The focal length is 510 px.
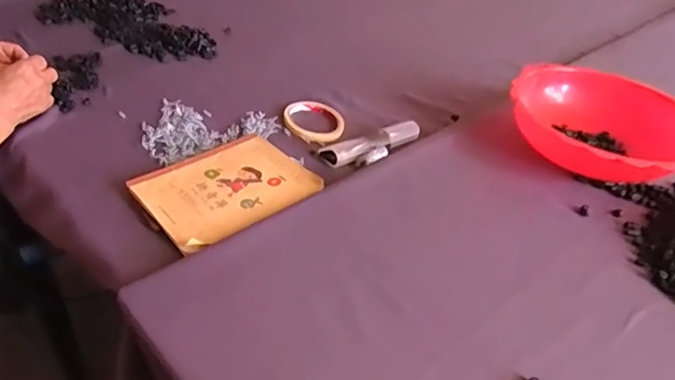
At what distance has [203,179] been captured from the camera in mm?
635

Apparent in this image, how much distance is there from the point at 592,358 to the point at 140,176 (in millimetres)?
531

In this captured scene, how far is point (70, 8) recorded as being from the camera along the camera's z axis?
953mm

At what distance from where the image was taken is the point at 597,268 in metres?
0.646

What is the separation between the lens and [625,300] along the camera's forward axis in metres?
0.618

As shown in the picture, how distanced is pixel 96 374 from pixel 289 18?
0.825 metres

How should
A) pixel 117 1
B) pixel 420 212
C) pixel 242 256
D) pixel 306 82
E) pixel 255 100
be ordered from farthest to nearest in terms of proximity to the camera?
pixel 117 1 > pixel 306 82 > pixel 255 100 > pixel 420 212 > pixel 242 256

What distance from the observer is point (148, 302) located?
46.1 cm

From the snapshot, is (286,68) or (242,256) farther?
(286,68)

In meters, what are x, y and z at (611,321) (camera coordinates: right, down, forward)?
(0.279, 0.140, 0.592)

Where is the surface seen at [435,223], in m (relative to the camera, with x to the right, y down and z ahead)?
(0.111, 0.042, 0.648)

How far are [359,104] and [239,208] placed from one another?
1.190ft

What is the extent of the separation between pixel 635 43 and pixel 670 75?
13.8 cm

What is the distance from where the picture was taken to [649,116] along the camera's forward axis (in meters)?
0.861

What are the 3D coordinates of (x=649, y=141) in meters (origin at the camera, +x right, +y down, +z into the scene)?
(0.444, -0.066, 0.858)

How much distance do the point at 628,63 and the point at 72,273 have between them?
1.134 metres

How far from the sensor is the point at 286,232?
1.904 feet

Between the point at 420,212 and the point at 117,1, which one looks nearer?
the point at 420,212

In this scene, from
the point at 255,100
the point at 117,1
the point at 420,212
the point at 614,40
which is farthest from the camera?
the point at 614,40

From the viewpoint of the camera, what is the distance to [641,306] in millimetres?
615

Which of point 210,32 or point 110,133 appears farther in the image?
point 210,32

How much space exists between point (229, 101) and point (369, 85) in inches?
11.40

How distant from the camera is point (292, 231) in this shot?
0.584m
